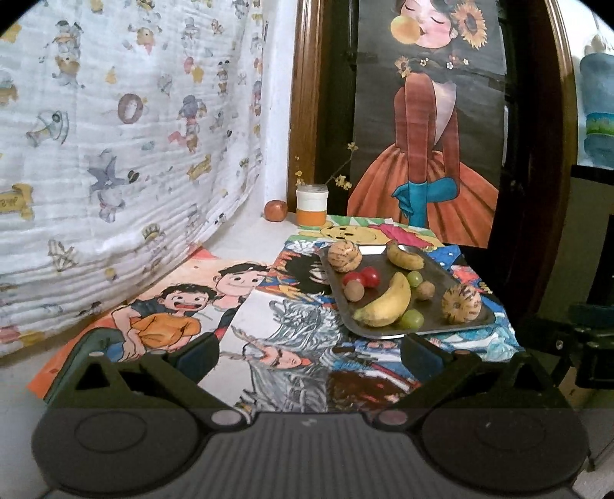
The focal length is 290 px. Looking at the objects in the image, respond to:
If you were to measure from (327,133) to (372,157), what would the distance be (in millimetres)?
186

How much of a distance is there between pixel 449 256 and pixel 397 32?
0.88 meters

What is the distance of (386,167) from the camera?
0.96 meters

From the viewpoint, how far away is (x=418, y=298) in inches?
15.15

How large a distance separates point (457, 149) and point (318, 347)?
0.96 meters

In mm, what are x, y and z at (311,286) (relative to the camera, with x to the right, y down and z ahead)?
(3, 29, 414)

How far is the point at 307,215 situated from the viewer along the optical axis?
728mm

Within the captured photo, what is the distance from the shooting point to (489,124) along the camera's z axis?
0.83 m

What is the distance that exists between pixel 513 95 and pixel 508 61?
0.522ft

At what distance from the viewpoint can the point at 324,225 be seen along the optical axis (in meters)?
0.76

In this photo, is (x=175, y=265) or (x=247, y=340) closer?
(x=247, y=340)

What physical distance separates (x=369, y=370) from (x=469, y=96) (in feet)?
3.53

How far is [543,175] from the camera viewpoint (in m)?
0.75

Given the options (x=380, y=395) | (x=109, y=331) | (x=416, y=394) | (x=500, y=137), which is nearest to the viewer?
(x=416, y=394)

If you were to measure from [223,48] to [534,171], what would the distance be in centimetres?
111.8

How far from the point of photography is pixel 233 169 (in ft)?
1.73

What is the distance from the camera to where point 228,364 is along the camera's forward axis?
0.776 ft

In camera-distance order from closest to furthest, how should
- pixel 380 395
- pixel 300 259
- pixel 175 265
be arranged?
pixel 380 395 < pixel 175 265 < pixel 300 259

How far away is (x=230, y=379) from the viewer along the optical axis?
0.22 meters

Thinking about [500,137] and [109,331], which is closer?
[109,331]

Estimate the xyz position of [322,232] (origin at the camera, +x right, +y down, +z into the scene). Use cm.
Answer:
(3.4, -8.5, 71.4)

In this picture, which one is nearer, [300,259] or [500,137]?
[300,259]

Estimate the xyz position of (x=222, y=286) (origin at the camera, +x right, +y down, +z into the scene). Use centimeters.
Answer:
(-12.4, 2.9, 39.5)
